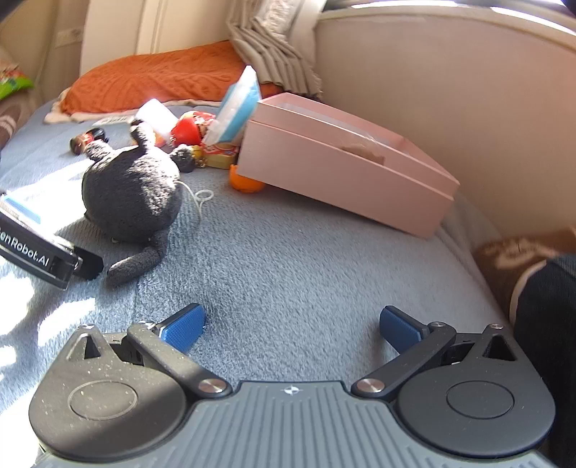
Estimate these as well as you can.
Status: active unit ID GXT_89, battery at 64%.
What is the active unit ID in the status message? The active unit ID is GXT_89.
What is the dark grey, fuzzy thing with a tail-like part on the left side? A plush toy.
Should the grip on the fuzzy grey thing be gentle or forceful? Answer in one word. Gentle
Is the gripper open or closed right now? It is open.
So is the pink box at <346, 169> further from the camera than 100 mm, would you say? Return a boolean. True
what is distance of the point at <94, 236> to the camera
I need it in millimetres. Number only. 171
Can you estimate how far the pink box at <346, 169> is from the point at <188, 463>? I need it in millimetres. Number only. 244
